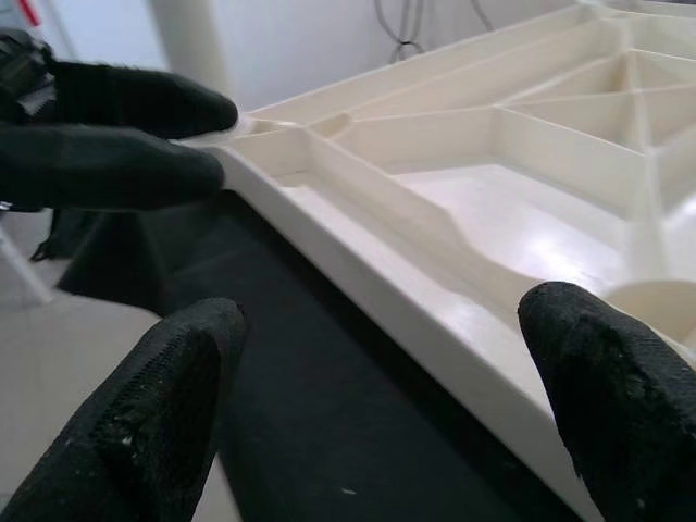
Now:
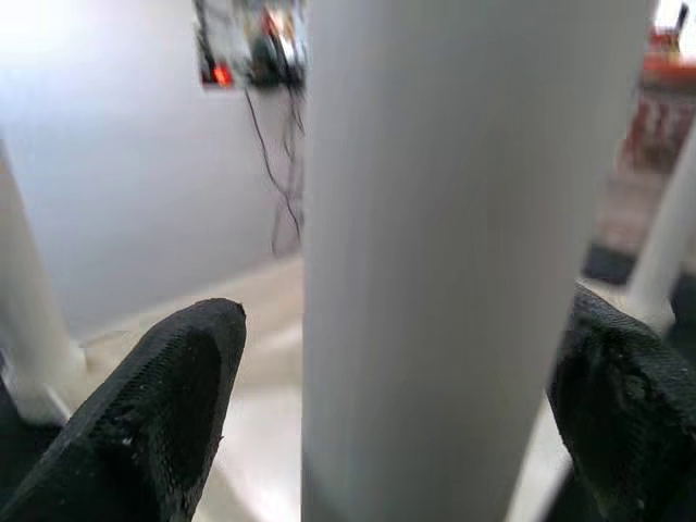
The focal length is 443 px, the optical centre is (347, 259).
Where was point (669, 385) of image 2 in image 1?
on the gripper
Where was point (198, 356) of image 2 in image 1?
on the gripper
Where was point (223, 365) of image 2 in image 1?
on the gripper
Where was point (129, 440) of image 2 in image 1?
on the gripper
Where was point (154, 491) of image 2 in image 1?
on the gripper
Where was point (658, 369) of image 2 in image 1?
on the gripper
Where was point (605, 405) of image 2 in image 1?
on the gripper
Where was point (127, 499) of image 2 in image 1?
on the gripper
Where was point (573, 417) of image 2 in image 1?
on the gripper
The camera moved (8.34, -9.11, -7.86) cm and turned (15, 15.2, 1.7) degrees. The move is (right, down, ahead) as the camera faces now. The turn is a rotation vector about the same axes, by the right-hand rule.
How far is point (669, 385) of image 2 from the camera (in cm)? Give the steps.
In image 1: it moves with the camera, so can't triangulate
Estimated depth ≈ 6.3 cm
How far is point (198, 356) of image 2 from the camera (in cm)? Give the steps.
In image 1: it moves with the camera, so can't triangulate
Estimated depth ≈ 7.6 cm
